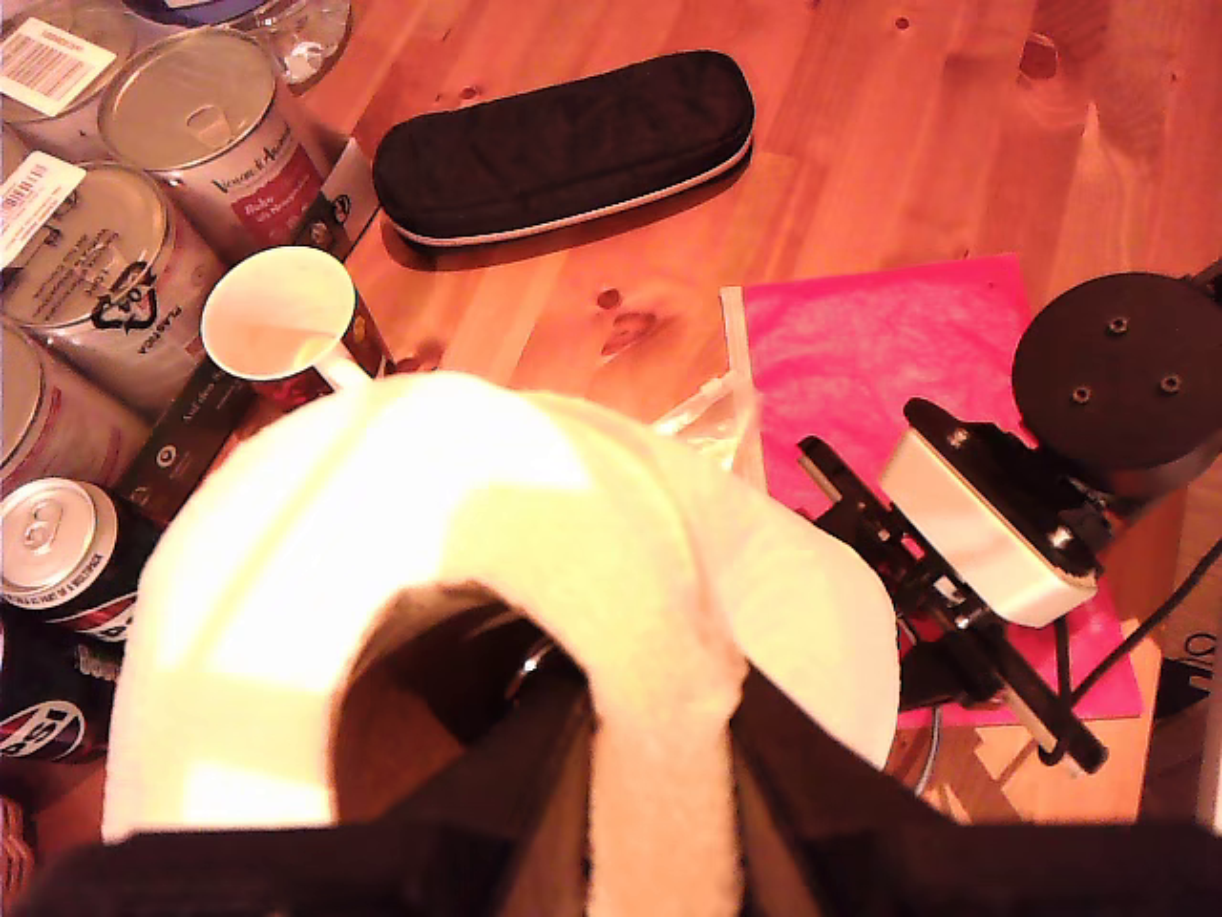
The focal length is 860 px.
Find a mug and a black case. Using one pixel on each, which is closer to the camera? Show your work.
Mug: pixel (283, 316), depth ≈ 47.0 cm
Black case: pixel (564, 144), depth ≈ 52.5 cm
Comparison: 47.0 < 52.5
Closer: mug
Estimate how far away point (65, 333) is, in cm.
42.0
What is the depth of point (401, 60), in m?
0.634
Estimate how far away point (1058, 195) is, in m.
0.519
